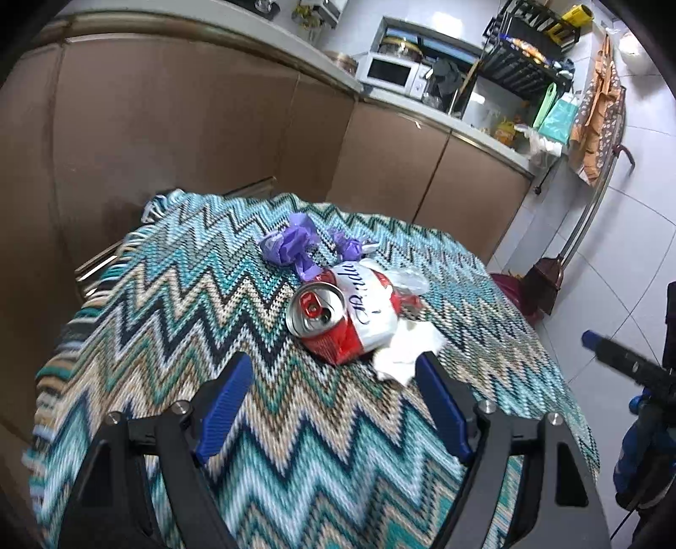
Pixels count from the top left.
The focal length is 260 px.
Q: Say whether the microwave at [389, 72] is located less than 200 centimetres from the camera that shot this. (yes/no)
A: Yes
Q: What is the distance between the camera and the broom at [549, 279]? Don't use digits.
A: Sixty-three centimetres
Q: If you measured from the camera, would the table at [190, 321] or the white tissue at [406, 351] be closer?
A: The table
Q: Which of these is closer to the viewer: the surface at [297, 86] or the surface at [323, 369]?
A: The surface at [323, 369]
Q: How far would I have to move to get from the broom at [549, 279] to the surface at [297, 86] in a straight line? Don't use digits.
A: Ninety-three centimetres
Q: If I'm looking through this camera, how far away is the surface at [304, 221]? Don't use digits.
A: Thirty centimetres
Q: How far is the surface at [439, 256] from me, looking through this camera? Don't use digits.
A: Forty-four centimetres
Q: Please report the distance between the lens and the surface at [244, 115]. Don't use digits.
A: Forty-one centimetres
